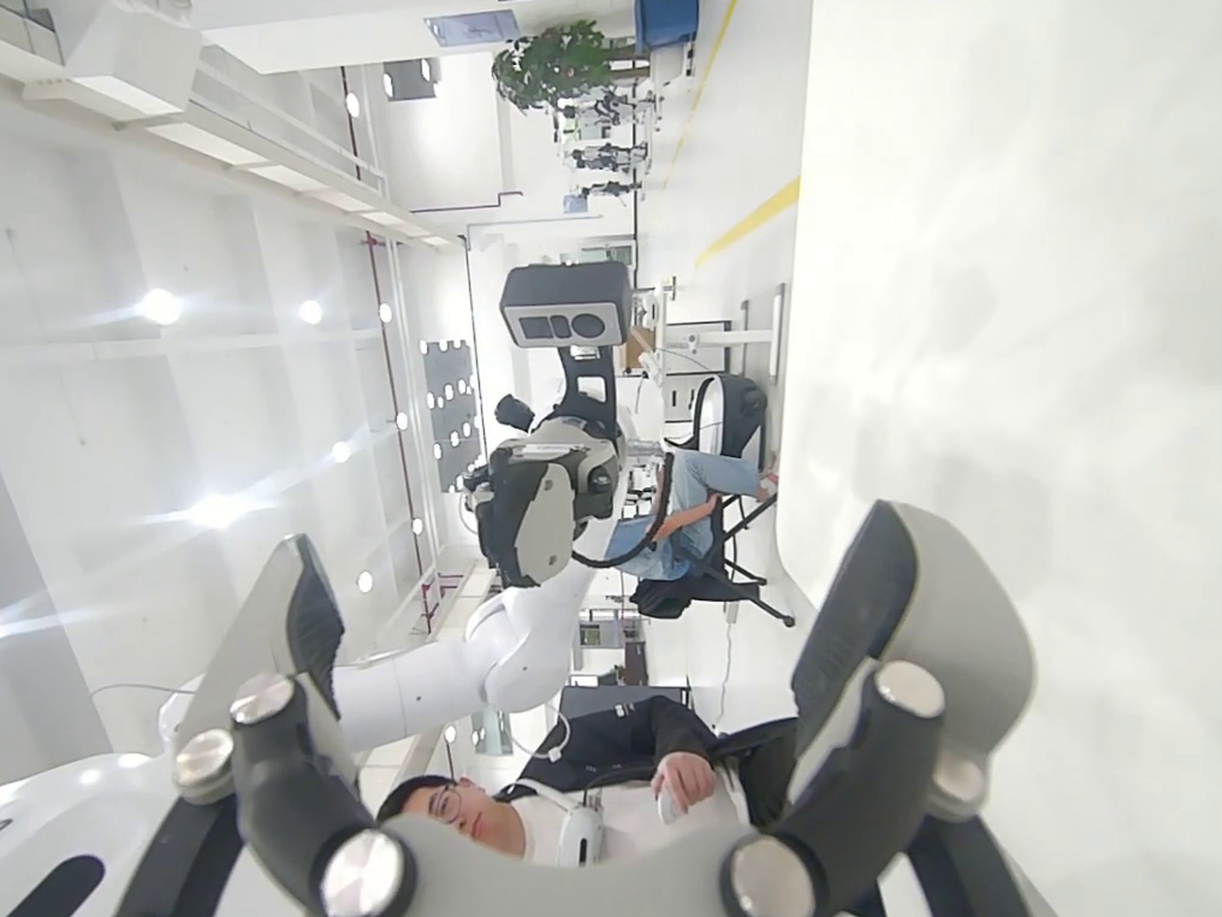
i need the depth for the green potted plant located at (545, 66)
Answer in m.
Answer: Roughly 4.504 m from the viewpoint.
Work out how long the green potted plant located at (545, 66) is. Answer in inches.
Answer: My estimate is 40.2 in.
